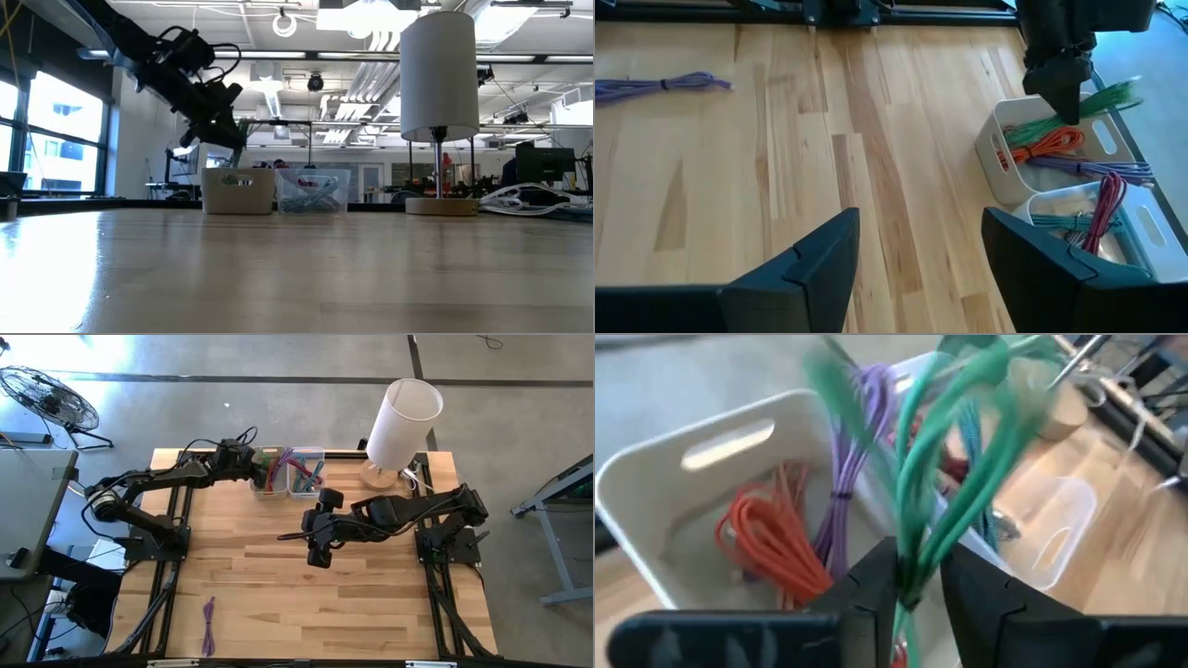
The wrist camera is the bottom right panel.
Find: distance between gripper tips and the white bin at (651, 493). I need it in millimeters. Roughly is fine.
155 mm
